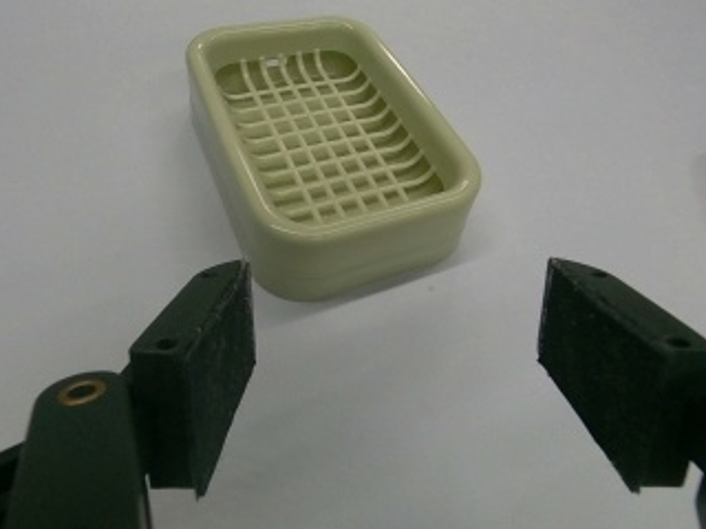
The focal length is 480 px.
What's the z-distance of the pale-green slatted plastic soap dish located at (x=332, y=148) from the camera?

190 millimetres

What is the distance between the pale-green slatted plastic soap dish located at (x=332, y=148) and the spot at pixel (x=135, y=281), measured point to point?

88 millimetres

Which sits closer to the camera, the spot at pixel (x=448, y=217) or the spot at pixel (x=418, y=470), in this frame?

The spot at pixel (x=418, y=470)

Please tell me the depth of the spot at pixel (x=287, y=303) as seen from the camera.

167 millimetres

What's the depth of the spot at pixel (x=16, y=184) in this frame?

182 millimetres

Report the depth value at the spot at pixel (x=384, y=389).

153 millimetres

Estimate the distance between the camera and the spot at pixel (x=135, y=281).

164 millimetres

